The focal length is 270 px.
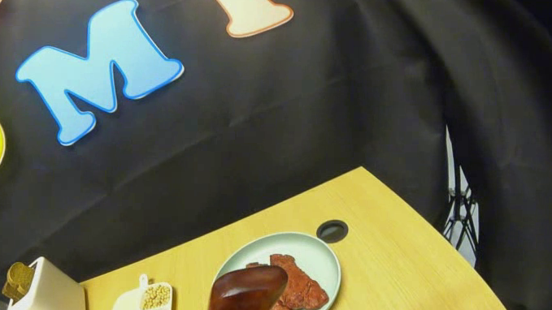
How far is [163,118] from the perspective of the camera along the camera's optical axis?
549 mm

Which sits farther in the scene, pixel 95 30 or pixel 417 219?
pixel 95 30

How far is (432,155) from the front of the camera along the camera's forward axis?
619 millimetres

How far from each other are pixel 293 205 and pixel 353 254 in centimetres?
19.2

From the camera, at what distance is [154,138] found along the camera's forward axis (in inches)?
21.71

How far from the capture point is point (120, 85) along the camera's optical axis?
50.3 centimetres

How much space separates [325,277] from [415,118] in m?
0.50

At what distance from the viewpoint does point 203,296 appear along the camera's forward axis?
362 millimetres

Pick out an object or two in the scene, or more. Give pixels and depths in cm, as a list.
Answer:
- wooden spoon [243,299]: 7.4 cm

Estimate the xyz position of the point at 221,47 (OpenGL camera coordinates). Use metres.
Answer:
(-0.107, 0.285, -0.543)

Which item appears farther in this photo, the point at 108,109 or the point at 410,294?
the point at 108,109

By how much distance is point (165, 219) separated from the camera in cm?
59.8

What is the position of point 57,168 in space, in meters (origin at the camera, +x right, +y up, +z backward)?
(-0.524, -0.005, -0.475)

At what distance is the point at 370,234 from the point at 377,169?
0.31 meters

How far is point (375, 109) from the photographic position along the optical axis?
0.61 metres

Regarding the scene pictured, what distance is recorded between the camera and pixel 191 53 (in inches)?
20.91

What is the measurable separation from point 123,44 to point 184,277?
0.60 meters

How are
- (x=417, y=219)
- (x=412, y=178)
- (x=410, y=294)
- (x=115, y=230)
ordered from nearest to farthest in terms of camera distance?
(x=410, y=294) → (x=417, y=219) → (x=115, y=230) → (x=412, y=178)
